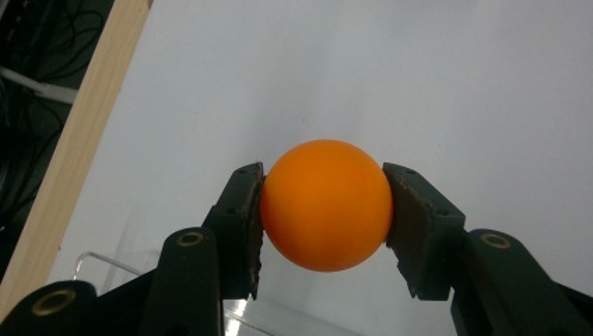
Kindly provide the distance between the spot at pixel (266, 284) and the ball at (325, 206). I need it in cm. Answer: Just about 23.4 centimeters.
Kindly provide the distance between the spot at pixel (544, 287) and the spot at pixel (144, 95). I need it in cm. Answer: Just about 40.0 centimeters.
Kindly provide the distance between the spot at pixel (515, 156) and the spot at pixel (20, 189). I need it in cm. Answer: Just about 173.8 centimeters.
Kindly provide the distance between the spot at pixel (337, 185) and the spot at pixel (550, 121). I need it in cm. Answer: Just about 26.6 centimeters.
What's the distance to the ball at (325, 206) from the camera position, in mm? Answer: Somewhere near 70 millimeters.
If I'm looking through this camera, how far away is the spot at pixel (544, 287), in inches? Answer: It's roughly 2.1 inches from the lens.
